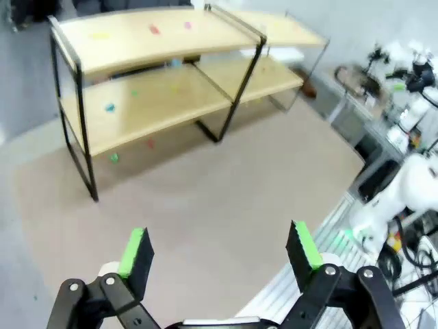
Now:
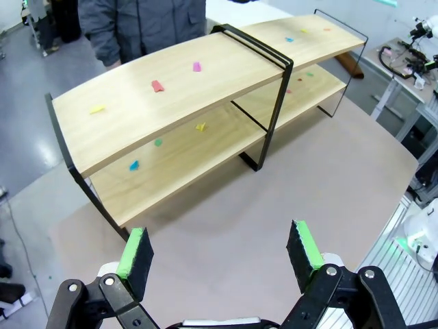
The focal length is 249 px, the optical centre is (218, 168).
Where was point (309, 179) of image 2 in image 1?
[264, 157]
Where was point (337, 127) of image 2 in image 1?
[291, 121]
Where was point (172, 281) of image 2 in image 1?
[129, 233]
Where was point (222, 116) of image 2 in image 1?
[194, 83]
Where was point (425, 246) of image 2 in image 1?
[370, 238]
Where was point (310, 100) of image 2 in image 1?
[272, 86]
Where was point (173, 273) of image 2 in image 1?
[130, 225]
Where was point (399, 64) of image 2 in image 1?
[353, 83]
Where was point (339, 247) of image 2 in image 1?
[292, 219]
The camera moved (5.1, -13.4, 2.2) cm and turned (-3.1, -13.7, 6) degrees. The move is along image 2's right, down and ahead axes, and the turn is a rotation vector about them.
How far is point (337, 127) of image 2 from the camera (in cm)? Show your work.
Same point in image 1: (291, 121)
Lens distortion: too large to triangulate
Estimated depth ≈ 84.7 cm
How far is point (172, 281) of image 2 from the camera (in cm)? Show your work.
Same point in image 1: (129, 233)
Lens distortion: too large to triangulate
Estimated depth ≈ 53.2 cm
